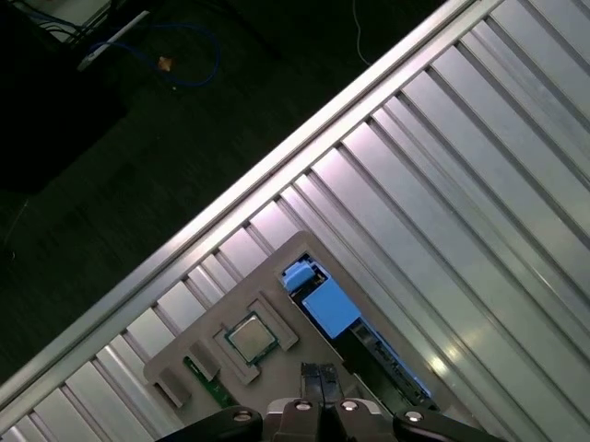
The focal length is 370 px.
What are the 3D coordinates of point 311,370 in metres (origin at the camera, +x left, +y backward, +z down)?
(-0.007, -0.155, 0.062)

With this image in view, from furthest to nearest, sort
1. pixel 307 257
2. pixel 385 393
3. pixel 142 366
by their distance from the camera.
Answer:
pixel 142 366
pixel 307 257
pixel 385 393

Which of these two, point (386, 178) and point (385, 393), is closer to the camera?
point (385, 393)

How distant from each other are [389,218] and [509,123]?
0.499ft

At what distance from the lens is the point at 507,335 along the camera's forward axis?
0.349m

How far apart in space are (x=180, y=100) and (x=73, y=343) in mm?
985

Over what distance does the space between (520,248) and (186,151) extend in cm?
102.1

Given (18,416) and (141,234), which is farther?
(141,234)

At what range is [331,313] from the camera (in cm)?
19.4

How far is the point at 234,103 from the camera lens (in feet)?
3.839

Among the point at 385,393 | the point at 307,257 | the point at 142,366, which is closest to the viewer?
the point at 385,393

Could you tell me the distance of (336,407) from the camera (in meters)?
0.112

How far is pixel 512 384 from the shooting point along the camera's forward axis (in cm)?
34.5

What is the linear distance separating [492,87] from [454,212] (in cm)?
13.2

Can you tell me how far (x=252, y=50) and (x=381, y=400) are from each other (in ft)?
3.952

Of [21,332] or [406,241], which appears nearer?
[406,241]

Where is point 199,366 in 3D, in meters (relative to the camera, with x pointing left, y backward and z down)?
(0.084, -0.319, 0.124)

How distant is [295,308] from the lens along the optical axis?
0.343 metres

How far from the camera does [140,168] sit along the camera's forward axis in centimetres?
116.0

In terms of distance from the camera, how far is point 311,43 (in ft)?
3.873

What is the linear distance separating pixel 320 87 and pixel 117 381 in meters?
1.041

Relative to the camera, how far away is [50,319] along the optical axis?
3.719 ft

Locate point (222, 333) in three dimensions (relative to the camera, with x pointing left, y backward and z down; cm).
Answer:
(6.7, -33.4, 10.0)
